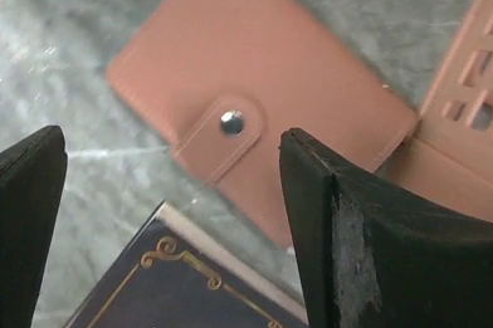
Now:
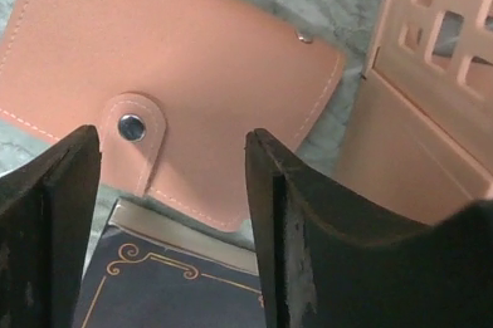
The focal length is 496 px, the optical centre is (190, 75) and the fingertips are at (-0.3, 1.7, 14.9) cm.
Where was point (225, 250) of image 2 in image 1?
[248, 271]
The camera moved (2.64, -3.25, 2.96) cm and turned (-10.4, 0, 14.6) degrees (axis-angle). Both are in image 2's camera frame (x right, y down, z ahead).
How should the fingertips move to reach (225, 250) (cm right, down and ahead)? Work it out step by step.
Same point in image 1: (248, 271)
Lens distortion: small
Without the rotation = (248, 271) rotated by (10.4, 0, -14.6) degrees = (279, 154)
Disparity in y = 154 − 250 = -96 px
Pixels from centre = 154 − 75 = 79 px
Depth = (focal length × move down − pixels from centre × move ahead) / disparity = (496 × (-3.25) − 79 × 2.96) / (-96) = (-1612 − 233.84) / (-96) = -1845.84 / (-96) = 19.2 cm
Right of the camera = (x − centre x) × depth / focal length = (225 − 190) × 19.2 / 496 = 1.4 cm
Down from the camera = (y − centre y) × depth / focal length = (250 − 75) × 19.2 / 496 = 6.8 cm
From the fingertips = (right, down, depth) − fingertips = (1.4, 6.8, 19.2) − (-0.3, 1.7, 14.9) = (1.7, 5.1, 4.3) cm
Between the fingers? no
